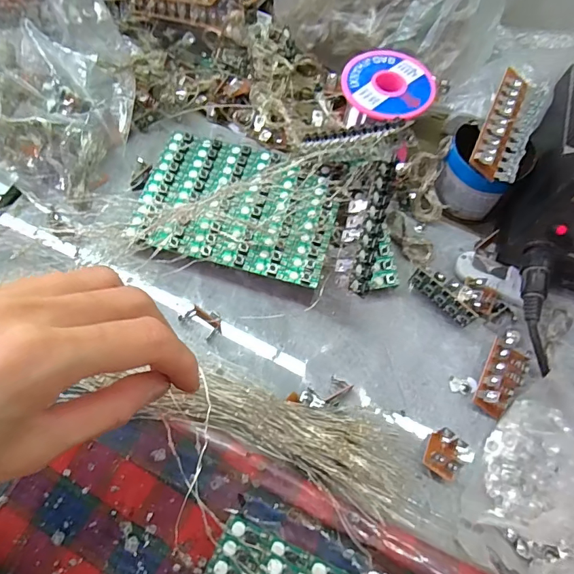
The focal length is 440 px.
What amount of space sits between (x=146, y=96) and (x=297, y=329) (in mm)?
212

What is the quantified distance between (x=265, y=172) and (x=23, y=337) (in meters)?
0.213

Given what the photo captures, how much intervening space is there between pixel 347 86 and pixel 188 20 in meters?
0.163

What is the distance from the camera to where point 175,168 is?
12.12 inches

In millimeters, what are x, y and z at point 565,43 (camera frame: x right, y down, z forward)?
(236, -206, 390)

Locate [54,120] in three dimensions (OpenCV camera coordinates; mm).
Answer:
(-157, -111, 296)

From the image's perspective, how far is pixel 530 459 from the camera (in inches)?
9.87

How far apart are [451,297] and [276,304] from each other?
0.362 feet

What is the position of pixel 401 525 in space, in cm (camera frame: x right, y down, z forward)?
(6.2, 13.0, 23.3)

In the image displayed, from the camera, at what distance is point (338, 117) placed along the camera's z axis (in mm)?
341

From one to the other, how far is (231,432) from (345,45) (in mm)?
310

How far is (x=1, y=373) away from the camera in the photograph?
12.5cm

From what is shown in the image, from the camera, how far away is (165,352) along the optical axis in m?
0.160

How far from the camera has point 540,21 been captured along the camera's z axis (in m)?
0.412

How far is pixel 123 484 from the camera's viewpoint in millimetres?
231

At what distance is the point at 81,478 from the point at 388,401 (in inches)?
7.16

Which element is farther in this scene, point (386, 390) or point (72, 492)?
point (386, 390)

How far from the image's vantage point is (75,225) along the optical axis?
0.294 m

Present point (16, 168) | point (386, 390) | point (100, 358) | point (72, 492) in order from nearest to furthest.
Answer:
point (100, 358) → point (72, 492) → point (386, 390) → point (16, 168)

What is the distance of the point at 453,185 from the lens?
31.5 cm

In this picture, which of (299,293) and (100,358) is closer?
(100,358)

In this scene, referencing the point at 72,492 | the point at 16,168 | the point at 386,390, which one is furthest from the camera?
the point at 16,168
